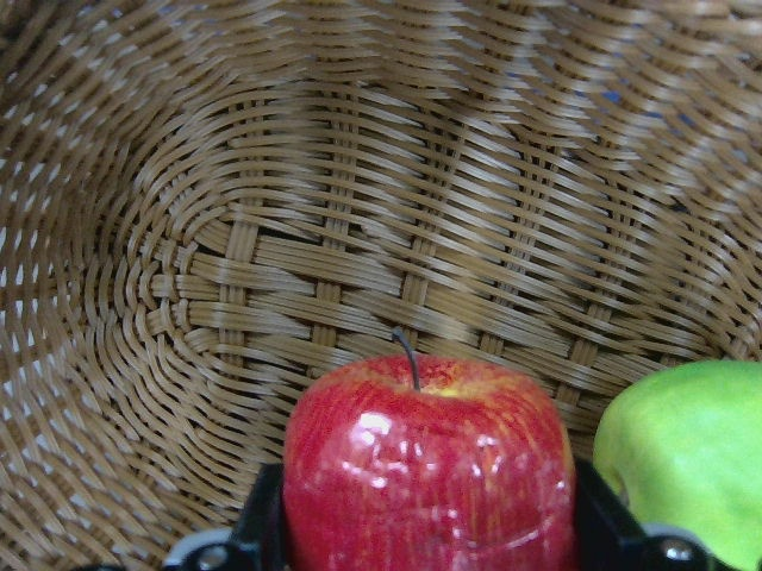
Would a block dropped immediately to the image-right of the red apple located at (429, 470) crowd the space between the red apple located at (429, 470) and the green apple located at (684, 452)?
yes
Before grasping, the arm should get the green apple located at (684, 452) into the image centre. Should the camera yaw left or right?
right
